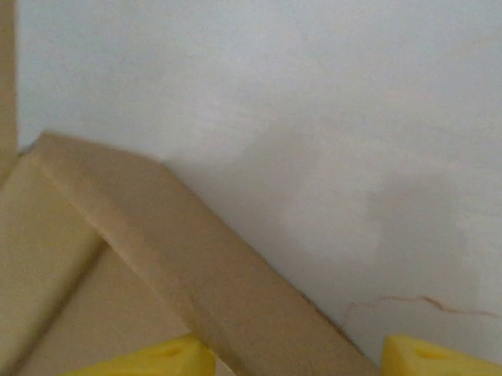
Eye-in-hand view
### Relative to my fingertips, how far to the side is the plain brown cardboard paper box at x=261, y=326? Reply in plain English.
The sideways correction needed to align the end effector with the plain brown cardboard paper box at x=261, y=326 is 1.0 centimeters to the left.

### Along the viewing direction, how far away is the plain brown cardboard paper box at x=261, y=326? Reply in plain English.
In camera coordinates, the plain brown cardboard paper box at x=261, y=326 has a depth of 9.4 centimeters.

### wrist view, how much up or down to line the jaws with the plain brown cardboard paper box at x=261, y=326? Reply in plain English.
To line the gripper up with the plain brown cardboard paper box at x=261, y=326 in its own frame, it must move 0.6 centimeters up.

